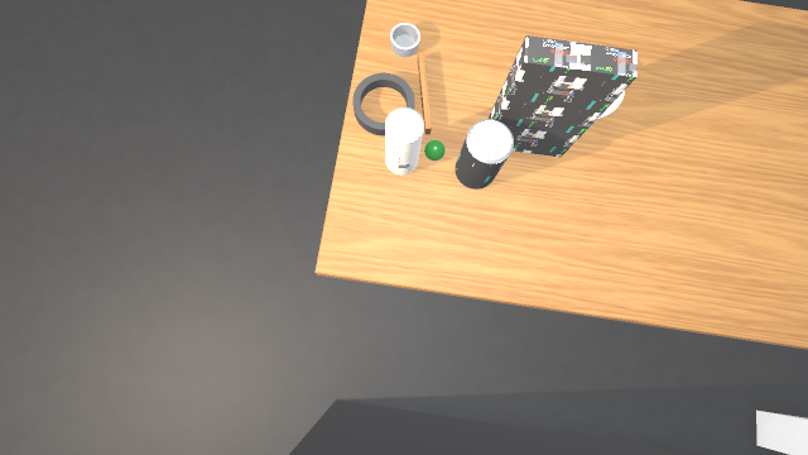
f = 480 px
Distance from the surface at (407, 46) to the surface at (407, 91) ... 3.9 inches
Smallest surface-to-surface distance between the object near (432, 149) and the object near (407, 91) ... 1.9 inches
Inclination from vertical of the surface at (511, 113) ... 0°
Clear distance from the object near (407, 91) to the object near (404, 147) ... 0.8 inches
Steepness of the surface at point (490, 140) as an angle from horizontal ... 0°
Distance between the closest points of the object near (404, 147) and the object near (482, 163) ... 2.4 inches
